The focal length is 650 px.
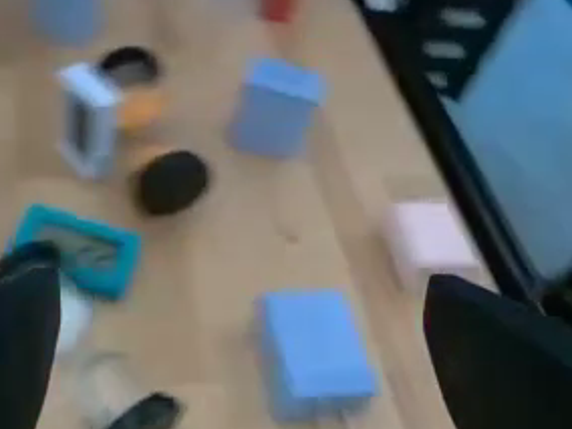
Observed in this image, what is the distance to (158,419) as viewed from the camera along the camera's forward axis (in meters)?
0.261

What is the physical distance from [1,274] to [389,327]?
8.24 inches

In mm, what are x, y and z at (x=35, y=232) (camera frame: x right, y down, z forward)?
(-131, 10, 326)

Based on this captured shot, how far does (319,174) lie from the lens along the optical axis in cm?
43.5

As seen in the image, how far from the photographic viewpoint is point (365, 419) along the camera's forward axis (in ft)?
1.099

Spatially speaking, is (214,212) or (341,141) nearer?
(214,212)

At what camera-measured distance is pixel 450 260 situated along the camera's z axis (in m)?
0.382

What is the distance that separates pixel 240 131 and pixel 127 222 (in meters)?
0.099

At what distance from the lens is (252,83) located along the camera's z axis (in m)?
0.388

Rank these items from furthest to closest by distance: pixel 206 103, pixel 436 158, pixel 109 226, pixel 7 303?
pixel 436 158 > pixel 206 103 > pixel 109 226 > pixel 7 303

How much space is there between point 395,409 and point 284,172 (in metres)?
0.160

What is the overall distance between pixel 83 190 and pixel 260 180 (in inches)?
4.40

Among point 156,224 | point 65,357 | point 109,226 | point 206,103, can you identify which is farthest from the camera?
point 206,103

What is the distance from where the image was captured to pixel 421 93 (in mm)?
518

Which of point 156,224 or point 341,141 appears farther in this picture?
point 341,141

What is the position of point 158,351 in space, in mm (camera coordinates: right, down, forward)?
(-64, 68, 322)

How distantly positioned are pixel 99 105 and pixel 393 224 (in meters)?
0.183

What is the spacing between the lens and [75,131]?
36.3cm

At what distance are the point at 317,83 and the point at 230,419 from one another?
203mm

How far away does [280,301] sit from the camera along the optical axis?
32.9 centimetres

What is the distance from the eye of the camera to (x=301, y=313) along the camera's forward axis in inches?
12.93

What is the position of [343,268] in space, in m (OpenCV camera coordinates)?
(0.031, 0.031, 0.391)

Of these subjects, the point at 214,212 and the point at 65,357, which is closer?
the point at 65,357
